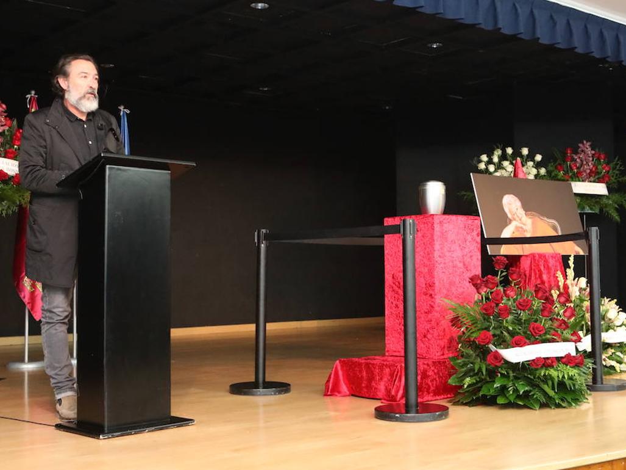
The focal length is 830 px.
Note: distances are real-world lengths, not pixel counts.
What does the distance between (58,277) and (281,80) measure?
16.4ft

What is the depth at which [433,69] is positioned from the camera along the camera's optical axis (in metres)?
7.46

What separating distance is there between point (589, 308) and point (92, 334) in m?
2.74

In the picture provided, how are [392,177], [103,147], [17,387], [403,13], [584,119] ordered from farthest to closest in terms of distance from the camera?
[392,177]
[584,119]
[403,13]
[17,387]
[103,147]

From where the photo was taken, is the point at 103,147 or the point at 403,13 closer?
the point at 103,147

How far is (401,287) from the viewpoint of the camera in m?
3.76

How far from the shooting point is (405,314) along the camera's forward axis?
10.4 feet

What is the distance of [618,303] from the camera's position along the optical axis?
8683 mm

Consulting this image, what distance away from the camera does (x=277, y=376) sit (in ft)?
15.4

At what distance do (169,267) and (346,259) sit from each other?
269 inches

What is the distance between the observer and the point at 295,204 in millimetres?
9271

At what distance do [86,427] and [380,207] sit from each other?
741 cm

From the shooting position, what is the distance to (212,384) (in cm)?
436

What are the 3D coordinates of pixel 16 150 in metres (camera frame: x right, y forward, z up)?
(-1.93, 5.33, 0.55)

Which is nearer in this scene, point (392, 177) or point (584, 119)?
point (584, 119)

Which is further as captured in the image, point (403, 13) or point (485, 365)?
point (403, 13)

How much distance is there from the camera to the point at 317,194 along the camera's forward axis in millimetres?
9465

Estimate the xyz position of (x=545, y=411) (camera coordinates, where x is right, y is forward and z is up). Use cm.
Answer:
(93, 335, -71)

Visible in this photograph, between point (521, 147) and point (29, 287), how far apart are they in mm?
4851

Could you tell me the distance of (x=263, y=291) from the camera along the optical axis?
4.02m

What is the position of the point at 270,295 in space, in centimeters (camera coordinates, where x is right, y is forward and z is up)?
(-46, 898, -66)

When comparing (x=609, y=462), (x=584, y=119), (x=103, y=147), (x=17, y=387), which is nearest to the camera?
(x=609, y=462)

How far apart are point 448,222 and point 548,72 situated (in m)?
4.43
